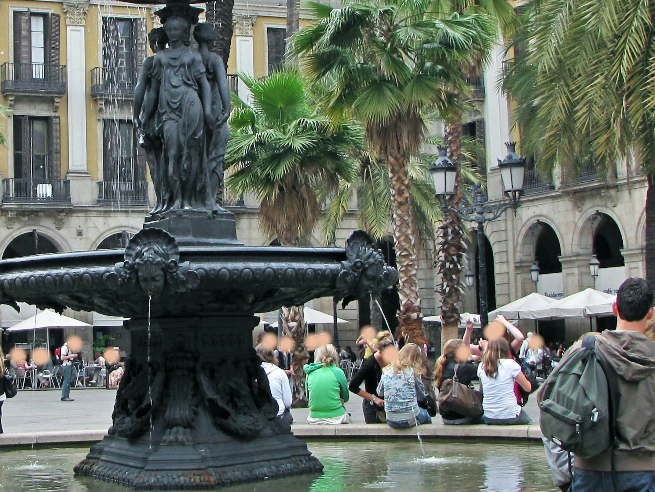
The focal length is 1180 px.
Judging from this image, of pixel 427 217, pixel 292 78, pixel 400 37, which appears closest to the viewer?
pixel 400 37

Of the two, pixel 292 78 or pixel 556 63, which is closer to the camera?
pixel 556 63

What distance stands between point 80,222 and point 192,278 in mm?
36936

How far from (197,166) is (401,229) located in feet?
46.6

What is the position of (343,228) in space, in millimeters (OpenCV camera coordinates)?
(596, -676, 46898)

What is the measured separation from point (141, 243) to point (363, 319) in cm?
3828

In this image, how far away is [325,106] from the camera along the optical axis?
877 inches

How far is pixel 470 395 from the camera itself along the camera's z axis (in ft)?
37.6

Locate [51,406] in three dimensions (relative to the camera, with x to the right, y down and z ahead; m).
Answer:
(-6.47, 3.79, 27.38)

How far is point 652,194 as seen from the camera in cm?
2256

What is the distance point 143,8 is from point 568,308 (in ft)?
72.4

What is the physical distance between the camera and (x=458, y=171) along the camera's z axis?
74.3ft

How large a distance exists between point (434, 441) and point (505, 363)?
1.18 meters

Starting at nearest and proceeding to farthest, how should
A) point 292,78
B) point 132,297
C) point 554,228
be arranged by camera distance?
point 132,297
point 292,78
point 554,228

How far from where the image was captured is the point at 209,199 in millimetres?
8190

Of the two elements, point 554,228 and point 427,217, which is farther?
point 554,228

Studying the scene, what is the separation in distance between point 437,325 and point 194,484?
28.5 meters

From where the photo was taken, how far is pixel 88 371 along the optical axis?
3781cm

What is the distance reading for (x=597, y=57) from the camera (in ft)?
48.2

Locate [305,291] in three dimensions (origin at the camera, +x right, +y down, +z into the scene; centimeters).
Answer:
(-15, 30, 783)

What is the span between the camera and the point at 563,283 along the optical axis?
43.1m

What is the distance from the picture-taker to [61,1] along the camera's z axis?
43287 millimetres

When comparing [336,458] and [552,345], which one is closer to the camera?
[336,458]
